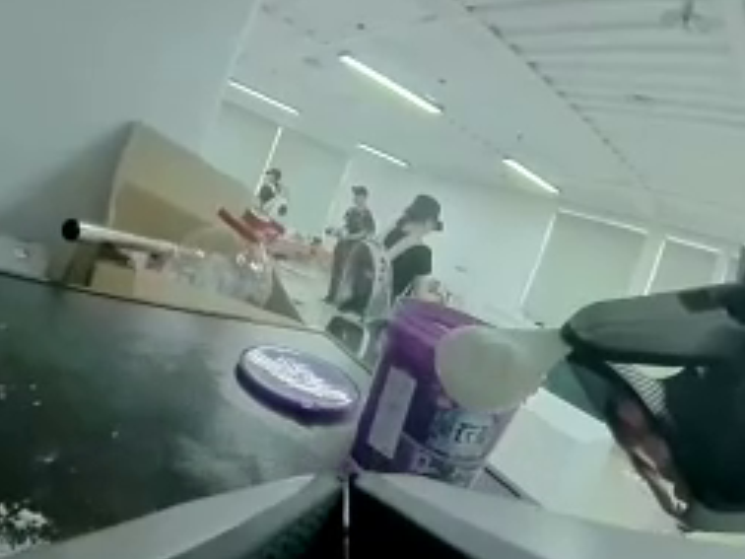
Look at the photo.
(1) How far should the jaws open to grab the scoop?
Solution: 0.036 m
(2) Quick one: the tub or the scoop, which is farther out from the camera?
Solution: the tub
